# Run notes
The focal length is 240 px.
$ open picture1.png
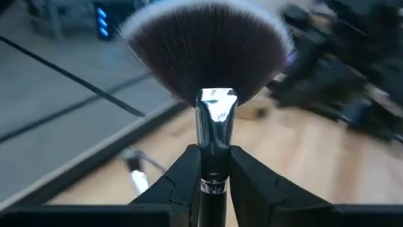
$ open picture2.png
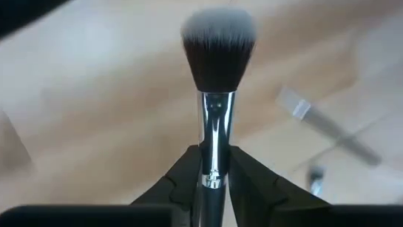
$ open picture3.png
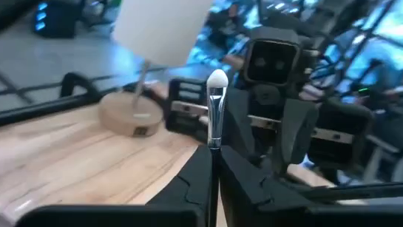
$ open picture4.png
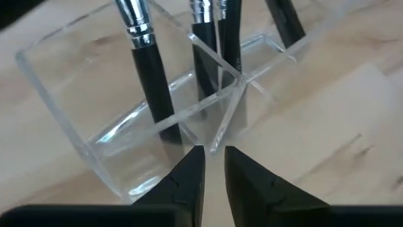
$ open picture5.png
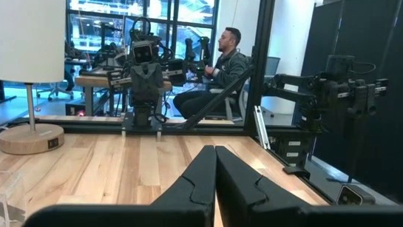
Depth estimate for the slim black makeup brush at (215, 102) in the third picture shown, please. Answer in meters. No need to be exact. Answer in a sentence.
The slim black makeup brush at (215, 102) in the third picture shown lies at roughly 0.10 metres from the camera.
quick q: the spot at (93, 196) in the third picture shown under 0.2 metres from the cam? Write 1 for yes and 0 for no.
0
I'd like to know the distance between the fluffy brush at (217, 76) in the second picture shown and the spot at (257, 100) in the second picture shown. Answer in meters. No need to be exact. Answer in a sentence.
distance from the fluffy brush at (217, 76) in the second picture shown to the spot at (257, 100) in the second picture shown is roughly 0.10 metres
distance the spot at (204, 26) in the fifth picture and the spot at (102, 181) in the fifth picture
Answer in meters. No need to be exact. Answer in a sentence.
The Euclidean distance from the spot at (204, 26) in the fifth picture to the spot at (102, 181) in the fifth picture measures 4.44 metres.
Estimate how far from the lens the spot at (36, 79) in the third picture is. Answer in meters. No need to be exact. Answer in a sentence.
The estimated depth of the spot at (36, 79) in the third picture from the camera is 2.08 metres.
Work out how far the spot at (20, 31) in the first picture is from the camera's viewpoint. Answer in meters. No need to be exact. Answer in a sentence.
Along the camera's viewing axis, the spot at (20, 31) in the first picture is 3.18 metres out.
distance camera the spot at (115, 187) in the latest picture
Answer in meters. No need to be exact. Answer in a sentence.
From the lens, the spot at (115, 187) in the latest picture is about 0.46 metres away.
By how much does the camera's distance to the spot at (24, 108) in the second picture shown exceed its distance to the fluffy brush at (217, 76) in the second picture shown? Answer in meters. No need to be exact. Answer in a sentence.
The range offset of the spot at (24, 108) in the second picture shown beyond the fluffy brush at (217, 76) in the second picture shown is 0.04 metres.
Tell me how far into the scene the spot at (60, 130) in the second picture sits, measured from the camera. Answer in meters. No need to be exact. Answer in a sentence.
The camera sees the spot at (60, 130) in the second picture at a depth of 0.14 metres.
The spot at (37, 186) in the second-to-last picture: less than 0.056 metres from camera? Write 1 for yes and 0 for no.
0
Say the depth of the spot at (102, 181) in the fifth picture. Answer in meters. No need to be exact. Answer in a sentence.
The distance between the lens and the spot at (102, 181) in the fifth picture is 0.47 metres.
